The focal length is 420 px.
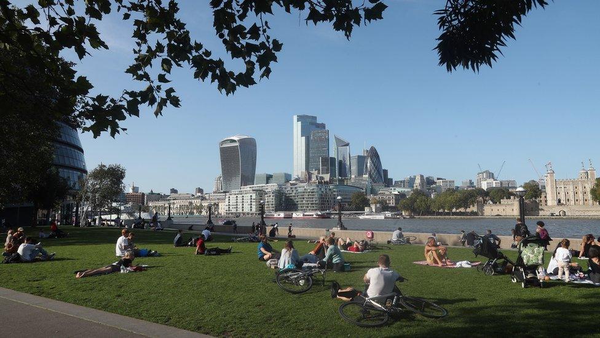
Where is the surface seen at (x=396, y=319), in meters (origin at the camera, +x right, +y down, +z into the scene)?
(1.65, 2.55, 7.15)

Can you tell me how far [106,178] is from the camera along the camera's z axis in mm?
58375

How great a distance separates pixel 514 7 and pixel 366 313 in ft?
16.7

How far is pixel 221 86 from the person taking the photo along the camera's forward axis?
5992mm

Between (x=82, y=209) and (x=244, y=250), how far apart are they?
57927 mm

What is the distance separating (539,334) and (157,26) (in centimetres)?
715

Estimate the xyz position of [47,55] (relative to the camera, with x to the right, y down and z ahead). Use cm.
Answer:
(-343, -154, 570)

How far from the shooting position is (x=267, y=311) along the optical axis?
306 inches

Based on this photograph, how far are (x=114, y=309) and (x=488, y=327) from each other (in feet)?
21.7

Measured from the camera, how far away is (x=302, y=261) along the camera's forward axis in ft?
38.9

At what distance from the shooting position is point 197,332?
6527 mm

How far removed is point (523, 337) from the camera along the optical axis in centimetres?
600

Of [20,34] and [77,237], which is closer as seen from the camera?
[20,34]

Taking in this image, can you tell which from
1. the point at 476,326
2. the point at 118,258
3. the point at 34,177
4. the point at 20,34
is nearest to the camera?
the point at 20,34

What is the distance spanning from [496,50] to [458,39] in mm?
473

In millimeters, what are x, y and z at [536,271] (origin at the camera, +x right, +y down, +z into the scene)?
(5673, 2443, 10055)

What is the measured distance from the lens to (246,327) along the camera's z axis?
677 cm

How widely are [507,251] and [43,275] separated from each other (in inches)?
713

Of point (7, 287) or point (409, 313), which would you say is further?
point (7, 287)

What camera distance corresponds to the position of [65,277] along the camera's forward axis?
11.6 metres

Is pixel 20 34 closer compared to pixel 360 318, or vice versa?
pixel 20 34

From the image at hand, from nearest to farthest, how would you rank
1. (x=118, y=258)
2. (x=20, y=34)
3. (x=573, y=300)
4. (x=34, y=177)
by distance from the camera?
(x=20, y=34), (x=573, y=300), (x=118, y=258), (x=34, y=177)

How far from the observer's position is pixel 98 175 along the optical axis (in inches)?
2281
